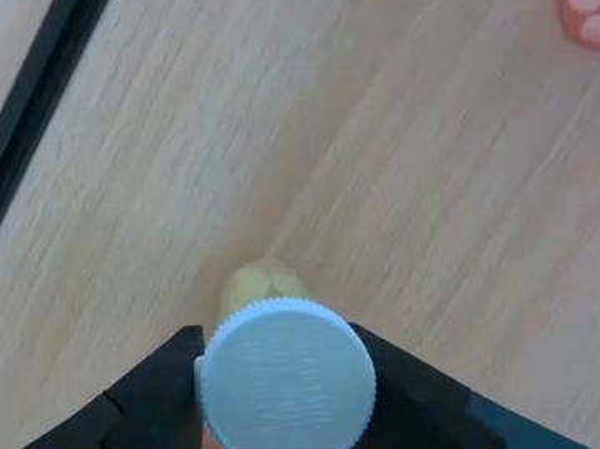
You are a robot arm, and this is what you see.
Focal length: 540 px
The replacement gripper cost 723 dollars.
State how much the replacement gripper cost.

723 dollars

Looking at this photo, what's the depth of point (x=269, y=25)? Roughly is fine. Tell me briefly.

About 5 in.

Depth check: which is nearer the camera, point (x=513, y=19) or the spot located at (x=286, y=388)? Tell me briefly.

The spot located at (x=286, y=388) is closer.

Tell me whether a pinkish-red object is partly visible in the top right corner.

Yes, it is.

From where this photo was taken, how far away is point (x=2, y=177)? Roughly is fine. Tell me briefly.

Point (x=2, y=177) sits about 6 in away.

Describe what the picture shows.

A light blue ridged cap sits between dark gripper fingers above a pale wood-grain surface, with a yellowish object partly hidden behind it and a pinkish-red object at the top right corner.

Looking at this photo, what's the depth of point (x=395, y=388)? Roughly is fine. Tell me briefly.

3 in, roughly.

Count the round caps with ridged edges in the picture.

There is one round cap with a ridged edge.

